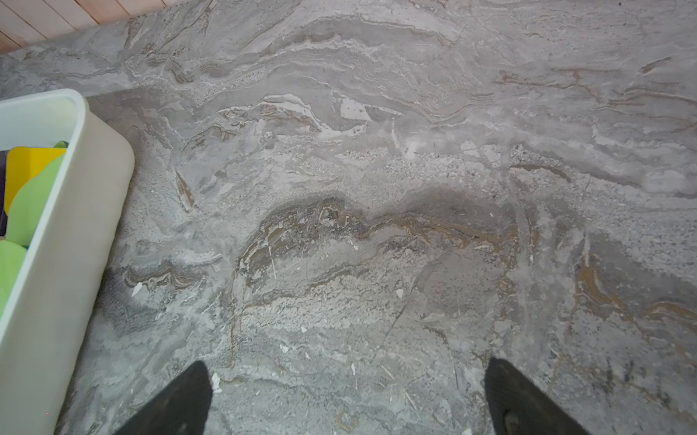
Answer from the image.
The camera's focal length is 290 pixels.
pixel (x=462, y=203)/pixel (x=436, y=59) farther from lens	pixel (x=436, y=59)
distant one of pixel (x=250, y=273), pixel (x=552, y=410)	pixel (x=250, y=273)
lens-to-pixel (x=105, y=376) distance (cm)	25.2
depth at pixel (x=61, y=274) (cm)	23.7
camera depth of pixel (x=338, y=203) (cm)	25.0
